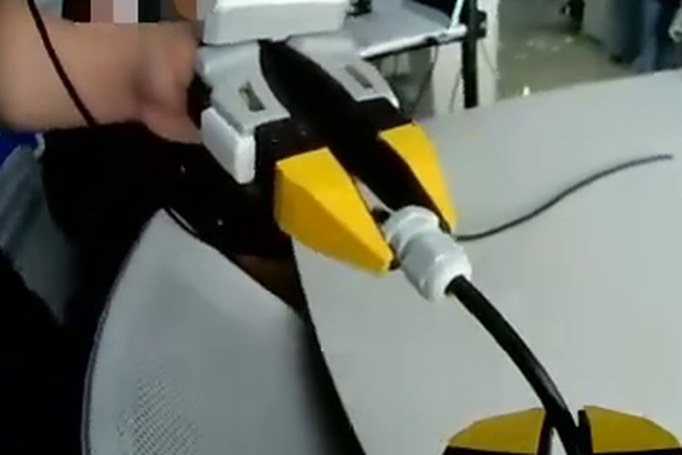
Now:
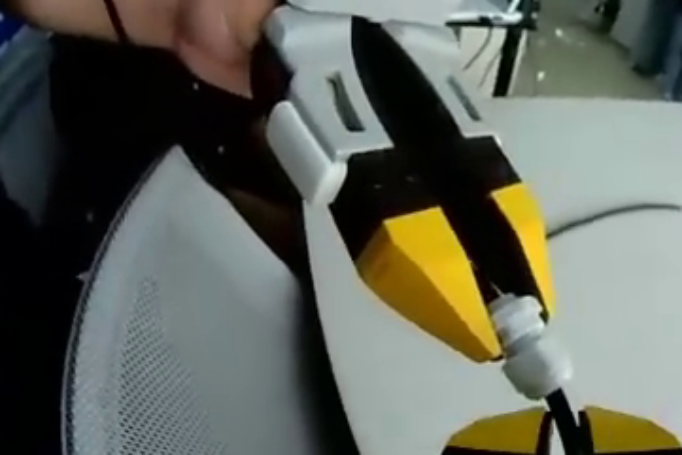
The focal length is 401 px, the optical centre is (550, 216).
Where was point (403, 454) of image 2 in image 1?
[406, 448]
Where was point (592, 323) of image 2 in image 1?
[580, 294]
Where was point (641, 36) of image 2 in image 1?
[610, 25]
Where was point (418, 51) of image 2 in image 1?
[316, 53]
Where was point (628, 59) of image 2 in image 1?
[603, 51]
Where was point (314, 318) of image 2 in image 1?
[316, 340]
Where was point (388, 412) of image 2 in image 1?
[388, 411]
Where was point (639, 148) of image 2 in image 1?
[610, 124]
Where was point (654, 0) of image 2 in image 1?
out of view
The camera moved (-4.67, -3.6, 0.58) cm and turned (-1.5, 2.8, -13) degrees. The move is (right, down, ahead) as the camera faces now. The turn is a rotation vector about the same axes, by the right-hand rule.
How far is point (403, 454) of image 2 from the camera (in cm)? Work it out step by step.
In image 1: (406, 448)
Lens distortion: too large to triangulate
Depth by eye: about 23.6 cm
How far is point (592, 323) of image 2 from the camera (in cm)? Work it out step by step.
In image 1: (580, 294)
Lens distortion: small
With the camera's turn undone = (580, 294) rotated by (1.5, -2.8, 13) degrees = (543, 286)
Shift in x = 543 - 592 = -49 px
Pixels from centre = 543 - 550 = -7 px
Depth = (focal length * move right - pixels from centre * move ahead) / shift = (401 * (-4.67) - (-7) * 0.58) / (-49) = (-1872.67 - (-4.06)) / (-49) = -1868.61 / (-49) = 38.1 cm
